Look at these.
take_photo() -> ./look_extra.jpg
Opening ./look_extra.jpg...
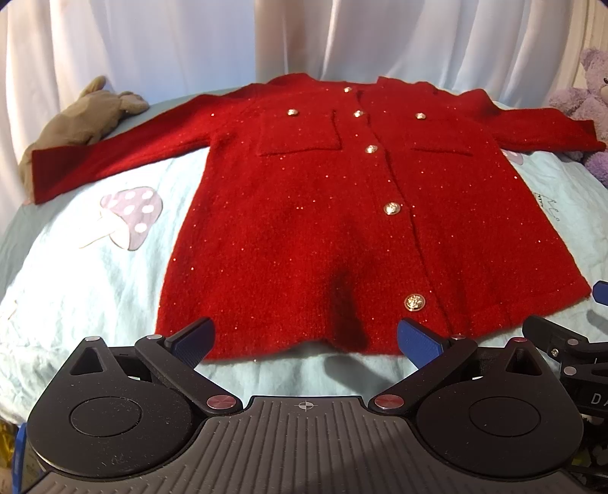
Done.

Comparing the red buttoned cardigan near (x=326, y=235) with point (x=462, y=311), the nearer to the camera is point (x=462, y=311).
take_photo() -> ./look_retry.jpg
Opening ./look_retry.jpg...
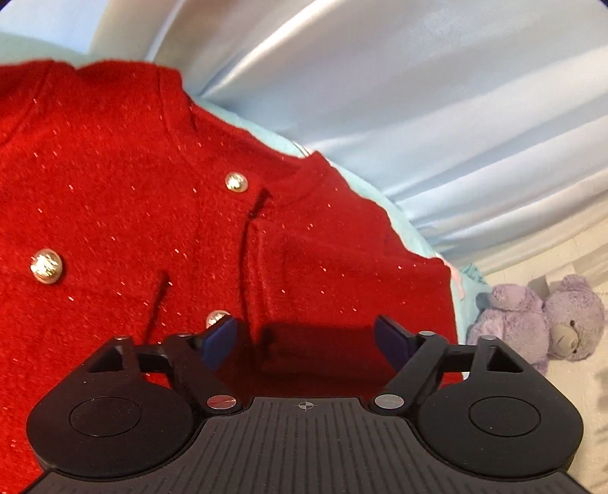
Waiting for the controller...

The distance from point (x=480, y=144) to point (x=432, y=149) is 7.3 centimeters.
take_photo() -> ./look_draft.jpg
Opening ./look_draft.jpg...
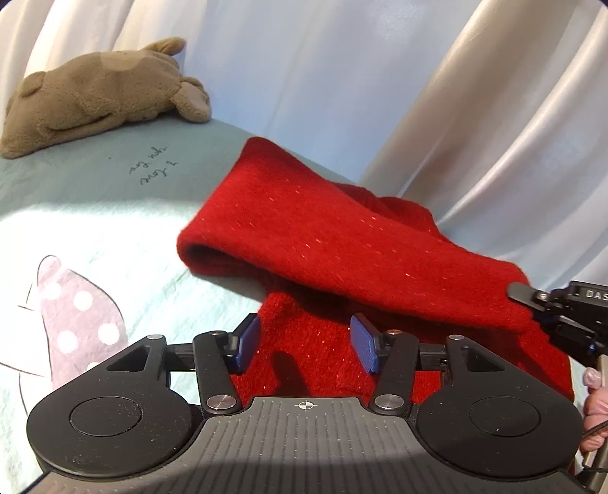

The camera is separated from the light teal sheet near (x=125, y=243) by 19.6 centimeters.
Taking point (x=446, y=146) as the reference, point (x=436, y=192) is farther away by 5.4 centimeters.
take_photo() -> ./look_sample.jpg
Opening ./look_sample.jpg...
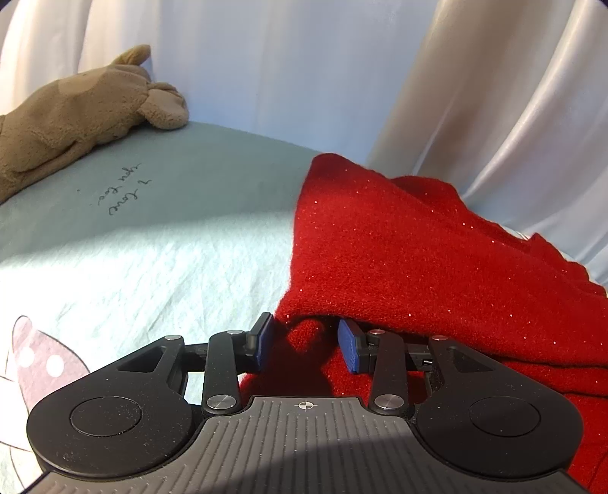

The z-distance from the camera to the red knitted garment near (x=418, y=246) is 18.1 centimeters.
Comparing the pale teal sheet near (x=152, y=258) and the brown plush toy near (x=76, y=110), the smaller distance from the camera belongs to the pale teal sheet.
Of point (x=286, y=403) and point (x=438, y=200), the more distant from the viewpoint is point (x=438, y=200).
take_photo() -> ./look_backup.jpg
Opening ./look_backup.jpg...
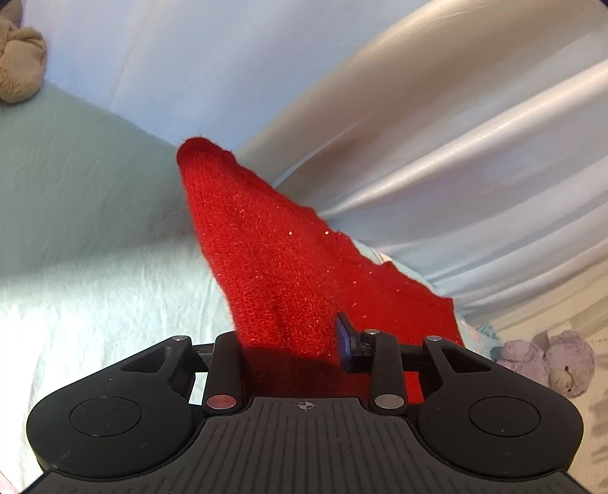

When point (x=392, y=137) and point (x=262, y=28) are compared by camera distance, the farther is point (x=392, y=137).
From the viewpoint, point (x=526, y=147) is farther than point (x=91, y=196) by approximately 8.2 centimeters.
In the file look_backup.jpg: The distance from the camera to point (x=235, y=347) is 9.1 centimeters.
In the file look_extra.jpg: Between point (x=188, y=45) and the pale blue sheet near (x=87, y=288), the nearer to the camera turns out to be the pale blue sheet near (x=87, y=288).
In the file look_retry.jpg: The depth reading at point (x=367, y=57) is 22.8 centimeters.
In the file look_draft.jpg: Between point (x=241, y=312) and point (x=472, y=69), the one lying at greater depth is point (x=472, y=69).
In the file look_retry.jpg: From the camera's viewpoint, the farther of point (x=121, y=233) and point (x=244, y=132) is point (x=244, y=132).
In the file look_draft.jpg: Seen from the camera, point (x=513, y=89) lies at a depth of 26.6 centimeters.
